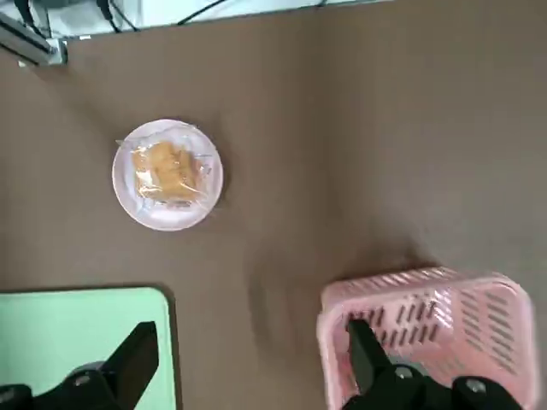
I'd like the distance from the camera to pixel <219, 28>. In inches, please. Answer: 21.7 inches
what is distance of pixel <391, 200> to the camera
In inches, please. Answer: 22.4 inches
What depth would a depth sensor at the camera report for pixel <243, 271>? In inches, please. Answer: 22.8 inches
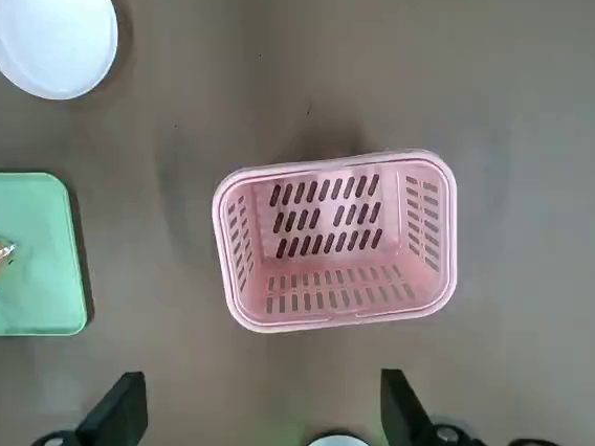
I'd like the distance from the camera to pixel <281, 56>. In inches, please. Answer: 22.0 inches
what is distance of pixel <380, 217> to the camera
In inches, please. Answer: 24.1 inches
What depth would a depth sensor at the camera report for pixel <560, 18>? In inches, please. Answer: 21.6 inches
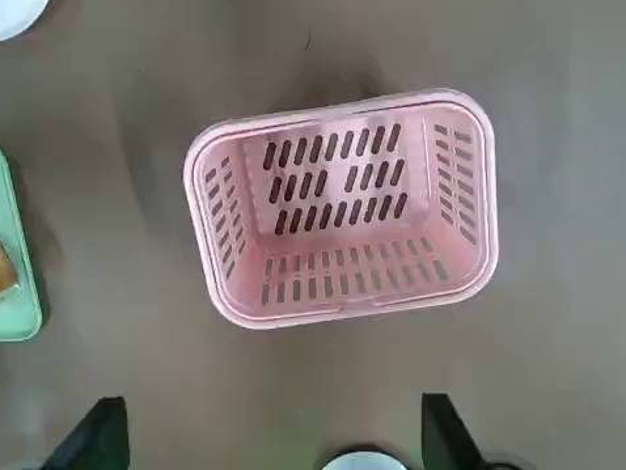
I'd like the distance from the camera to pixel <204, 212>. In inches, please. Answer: 18.0 inches
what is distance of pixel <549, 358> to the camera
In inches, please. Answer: 26.8 inches
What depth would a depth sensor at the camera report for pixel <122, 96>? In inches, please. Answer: 22.5 inches
